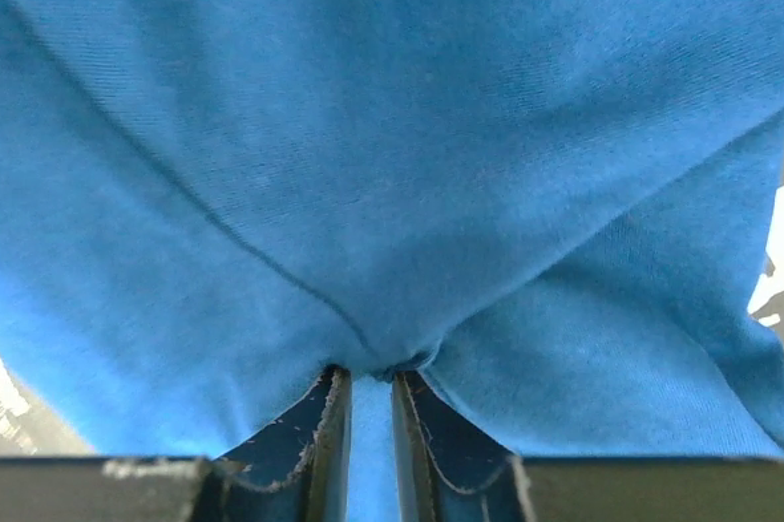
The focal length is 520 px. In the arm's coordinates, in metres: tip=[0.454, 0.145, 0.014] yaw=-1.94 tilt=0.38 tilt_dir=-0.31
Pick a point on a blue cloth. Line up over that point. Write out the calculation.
Blue cloth: at (225, 186)
Going straight down, the gripper lands at: (369, 369)
Error right in the picture ≈ -0.032 m
Error up in the picture ≈ 0.054 m
Picture right, in the arm's axes = (cos(yaw), sin(yaw)) = (cos(-1.94), sin(-1.94)) = (-0.361, -0.933)
Picture up, in the arm's axes = (-sin(yaw), cos(yaw)) = (0.933, -0.361)
Move = error right × picture right + error up × picture up = -0.032 × (-0.361, -0.933) + 0.054 × (0.933, -0.361) = (0.062, 0.010) m
Target = tip + move = (0.454, 0.145) + (0.062, 0.010) = (0.516, 0.155) m
Distance to move = √(0.062² + 0.010²) = 0.063 m
Lined up to begin with (within 0.02 m)? 0.063 ≥ 0.02, so no
